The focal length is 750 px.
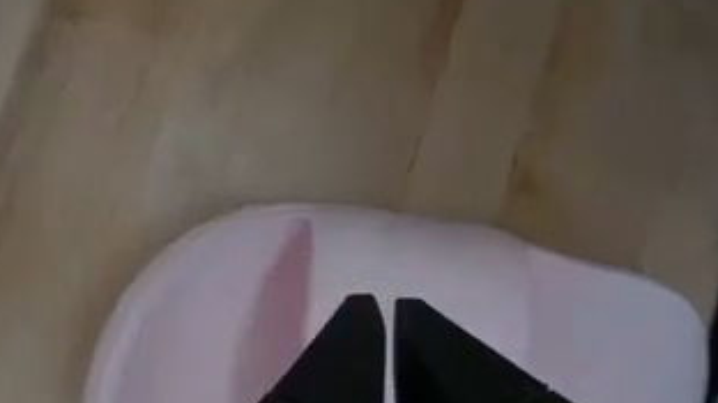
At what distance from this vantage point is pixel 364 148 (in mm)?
267

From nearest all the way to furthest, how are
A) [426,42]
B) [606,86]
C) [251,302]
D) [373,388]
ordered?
1. [373,388]
2. [251,302]
3. [426,42]
4. [606,86]

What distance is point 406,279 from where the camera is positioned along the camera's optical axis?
222mm

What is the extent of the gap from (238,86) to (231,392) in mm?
97

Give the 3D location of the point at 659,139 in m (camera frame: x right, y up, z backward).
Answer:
(0.137, 0.028, -0.347)

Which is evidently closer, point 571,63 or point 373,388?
point 373,388

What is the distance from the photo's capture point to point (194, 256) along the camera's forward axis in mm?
214

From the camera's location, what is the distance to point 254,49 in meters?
0.244

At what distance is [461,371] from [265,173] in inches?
6.90

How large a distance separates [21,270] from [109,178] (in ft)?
0.120

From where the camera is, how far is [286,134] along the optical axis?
25.1 centimetres

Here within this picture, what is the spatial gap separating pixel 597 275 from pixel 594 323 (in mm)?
18

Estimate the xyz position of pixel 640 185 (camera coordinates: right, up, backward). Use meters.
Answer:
(0.127, 0.007, -0.342)

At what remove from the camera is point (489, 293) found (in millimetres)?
234

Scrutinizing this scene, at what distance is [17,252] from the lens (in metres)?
0.209

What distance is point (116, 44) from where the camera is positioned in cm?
22.1

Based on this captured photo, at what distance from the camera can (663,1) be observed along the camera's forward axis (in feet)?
1.128

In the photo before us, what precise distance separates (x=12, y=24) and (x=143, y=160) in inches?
2.10

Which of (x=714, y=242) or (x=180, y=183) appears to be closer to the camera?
(x=180, y=183)

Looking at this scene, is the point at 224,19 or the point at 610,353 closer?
the point at 224,19

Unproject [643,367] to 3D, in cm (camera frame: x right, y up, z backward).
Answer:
(10.9, -6.4, -29.2)

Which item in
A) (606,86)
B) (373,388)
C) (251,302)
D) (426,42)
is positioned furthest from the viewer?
(606,86)

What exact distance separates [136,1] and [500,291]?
0.471 ft
